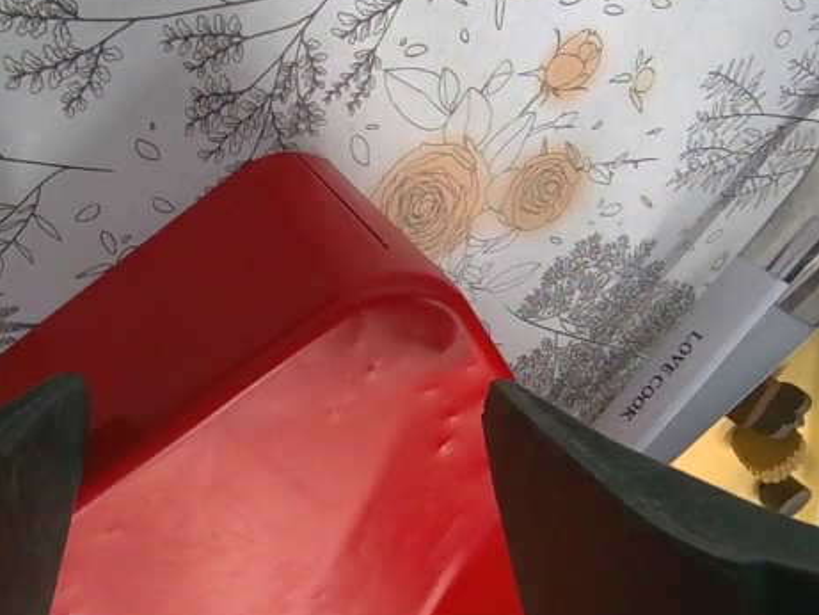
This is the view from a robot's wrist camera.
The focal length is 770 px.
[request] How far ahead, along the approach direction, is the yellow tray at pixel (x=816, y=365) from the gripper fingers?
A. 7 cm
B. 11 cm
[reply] B
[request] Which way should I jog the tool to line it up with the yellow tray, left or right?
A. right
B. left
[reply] A
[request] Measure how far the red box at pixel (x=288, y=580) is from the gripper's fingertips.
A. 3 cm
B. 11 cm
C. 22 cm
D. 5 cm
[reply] D
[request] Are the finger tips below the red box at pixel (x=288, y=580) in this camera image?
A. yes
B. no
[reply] B
